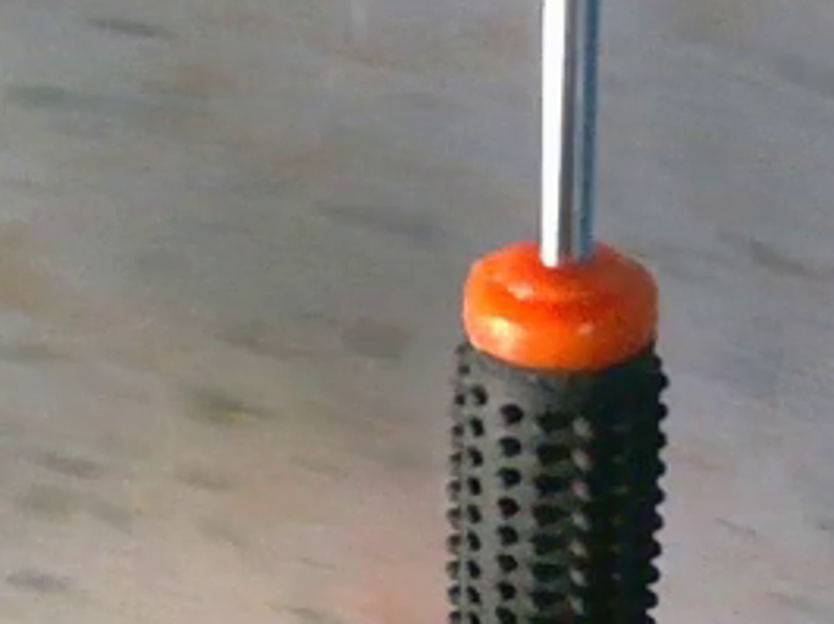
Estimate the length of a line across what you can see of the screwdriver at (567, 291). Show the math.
Actual size ~ 1.2 cm
Edge pixels: (465, 287), (656, 296)
Size in the image = sqrt((656 - 465)**2 + (296 - 287)**2) = 191 px
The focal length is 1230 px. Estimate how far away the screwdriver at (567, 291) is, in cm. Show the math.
Depth = focal length * actual size / size in the image = 1230 * 1.2 / 191 = 7.7 cm
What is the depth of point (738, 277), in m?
0.12
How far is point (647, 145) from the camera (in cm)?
10.8
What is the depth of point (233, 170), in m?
0.10
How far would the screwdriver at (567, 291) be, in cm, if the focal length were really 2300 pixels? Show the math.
Depth = focal length * actual size / size in the image = 2300 * 1.2 / 191 = 14.5 cm
